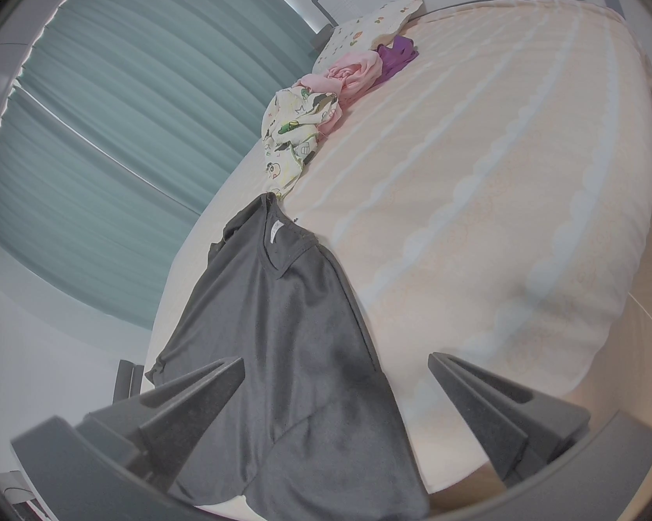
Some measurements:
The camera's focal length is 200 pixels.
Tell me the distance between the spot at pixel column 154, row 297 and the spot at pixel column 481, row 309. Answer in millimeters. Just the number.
2630
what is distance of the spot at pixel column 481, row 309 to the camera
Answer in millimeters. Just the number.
92
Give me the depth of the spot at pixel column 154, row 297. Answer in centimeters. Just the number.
180.0
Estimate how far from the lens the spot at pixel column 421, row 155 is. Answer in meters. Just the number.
0.172
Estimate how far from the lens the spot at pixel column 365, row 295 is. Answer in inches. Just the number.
5.7
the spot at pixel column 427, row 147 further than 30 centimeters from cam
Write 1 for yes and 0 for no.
0
